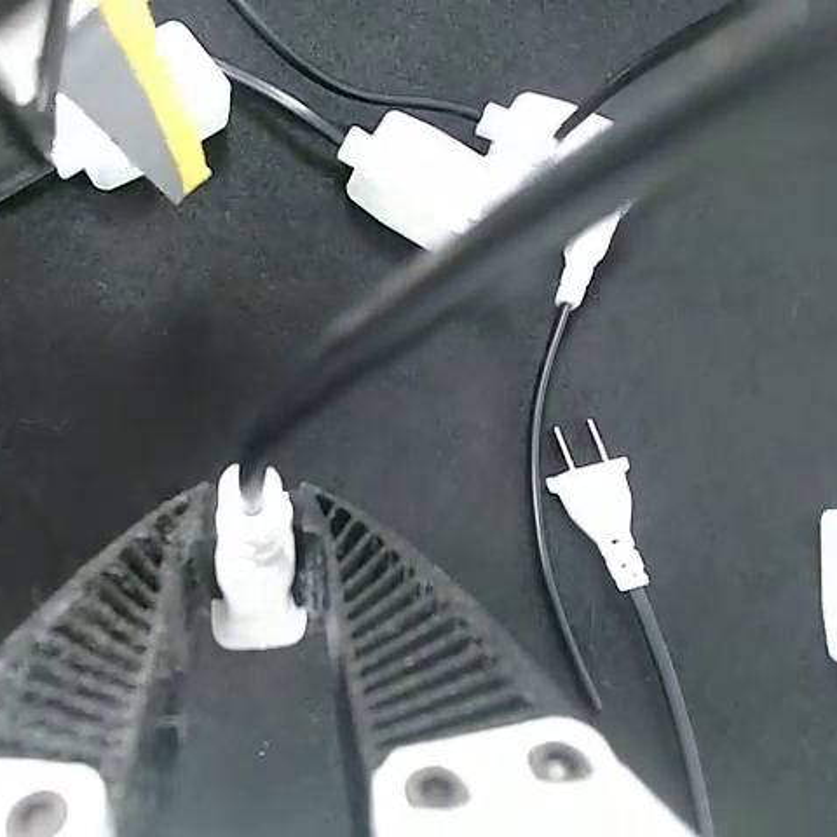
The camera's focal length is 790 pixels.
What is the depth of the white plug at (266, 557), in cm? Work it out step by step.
True size ≈ 1.3 cm
Endpoints: (215, 557), (295, 557)
Size in pixels = 295 - 215 = 80 px
Depth = focal length * true size / size in pixels = 790 * 1.3 / 80 = 12.8 cm
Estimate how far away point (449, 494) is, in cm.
24.0
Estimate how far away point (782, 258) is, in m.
0.291
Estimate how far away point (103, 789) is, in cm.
7.4
